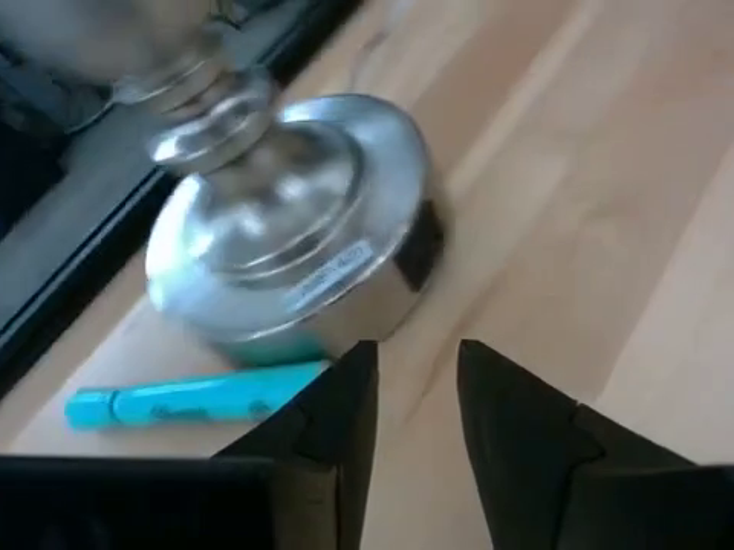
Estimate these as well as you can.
Input: From this vantage point, how far off is point column 395, row 34 in cm? Round it. Use a full sentence.
Output: The z-distance from the camera to point column 395, row 34 is 30 centimeters.
Input: Are the camera and point column 724, row 384 separated by more than 20 centimeters?
Output: No
Input: How far from point column 395, row 34 is point column 269, row 436 in cm? Round it. Use a full sentence.
Output: The segment joining point column 269, row 436 and point column 395, row 34 has a length of 29 centimeters.
Input: distance from camera to point column 269, row 436 in cm? Round it. Use a full sentence.
Output: The scene depth at point column 269, row 436 is 6 centimeters.
Input: Is point column 386, row 228 nearer the camera than point column 161, row 382, or is it the reverse? Use a full sentence.
Output: Of point column 386, row 228 and point column 161, row 382, nearest the camera position is point column 386, row 228.
Input: Determine the distance from point column 629, row 122 to point column 341, row 52. In cm, please. Round it. Use a full sentence.
Output: Going straight from point column 629, row 122 to point column 341, row 52 covers 19 centimeters.
